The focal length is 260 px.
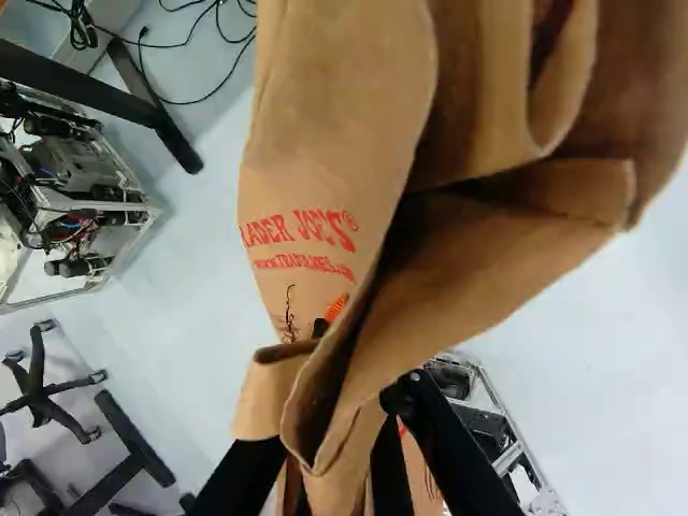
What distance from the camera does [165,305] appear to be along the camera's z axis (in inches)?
44.30

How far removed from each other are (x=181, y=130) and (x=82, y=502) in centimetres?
154.1

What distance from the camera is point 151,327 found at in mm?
1158

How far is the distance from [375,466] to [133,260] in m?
1.418

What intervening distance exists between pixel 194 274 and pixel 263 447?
1171 mm

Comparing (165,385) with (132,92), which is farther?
(165,385)

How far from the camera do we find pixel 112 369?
1242 millimetres

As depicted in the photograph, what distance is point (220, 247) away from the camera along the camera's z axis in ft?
3.392

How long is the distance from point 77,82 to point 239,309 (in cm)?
82.3

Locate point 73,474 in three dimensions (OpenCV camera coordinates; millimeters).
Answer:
(-1698, 1245, 1448)

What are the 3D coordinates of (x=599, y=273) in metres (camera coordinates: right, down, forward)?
(0.789, 0.017, 0.817)

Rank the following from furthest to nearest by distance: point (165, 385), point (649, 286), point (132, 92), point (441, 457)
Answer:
point (165, 385) > point (132, 92) > point (649, 286) > point (441, 457)

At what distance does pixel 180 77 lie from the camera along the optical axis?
3.092 feet

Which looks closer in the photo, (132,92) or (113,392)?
(132,92)

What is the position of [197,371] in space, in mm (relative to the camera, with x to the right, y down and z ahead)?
(-713, 466, 1156)

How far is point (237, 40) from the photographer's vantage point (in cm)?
88.3

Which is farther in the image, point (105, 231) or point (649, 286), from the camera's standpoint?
point (105, 231)

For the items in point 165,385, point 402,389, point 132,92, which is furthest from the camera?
point 165,385

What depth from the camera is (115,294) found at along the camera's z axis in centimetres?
116.1

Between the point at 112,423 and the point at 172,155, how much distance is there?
1.335m

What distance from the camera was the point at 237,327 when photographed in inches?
42.63

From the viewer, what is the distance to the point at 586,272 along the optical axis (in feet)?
2.704

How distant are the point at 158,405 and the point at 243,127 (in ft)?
4.387
